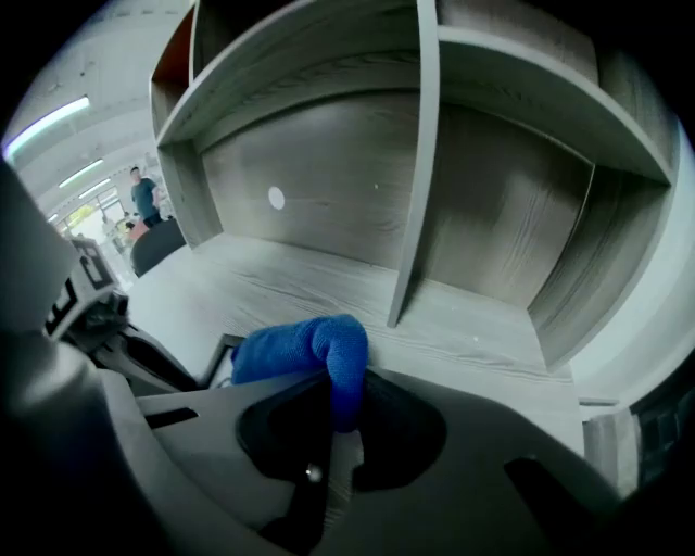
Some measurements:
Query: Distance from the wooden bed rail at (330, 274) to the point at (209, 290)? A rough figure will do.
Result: I don't see the wooden bed rail anywhere in the frame.
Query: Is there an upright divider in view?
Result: yes
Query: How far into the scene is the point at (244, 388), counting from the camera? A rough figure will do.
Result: roughly 6 centimeters
